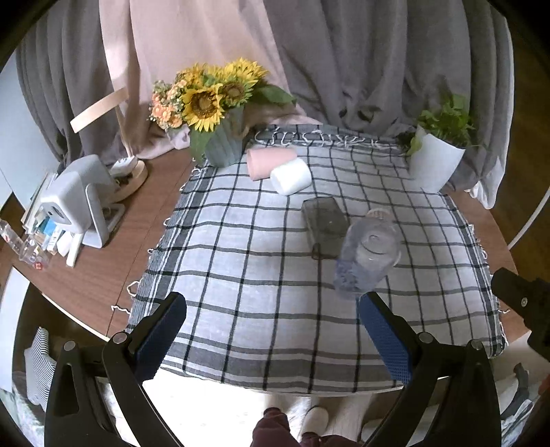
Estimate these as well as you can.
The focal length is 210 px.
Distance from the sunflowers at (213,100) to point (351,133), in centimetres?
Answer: 41.5
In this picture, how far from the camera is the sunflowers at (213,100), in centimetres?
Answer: 32.6
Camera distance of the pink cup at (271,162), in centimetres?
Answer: 44.0
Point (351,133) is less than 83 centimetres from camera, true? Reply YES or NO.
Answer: YES
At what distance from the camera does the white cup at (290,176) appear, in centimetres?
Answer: 40.5
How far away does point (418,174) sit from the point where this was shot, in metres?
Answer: 0.444
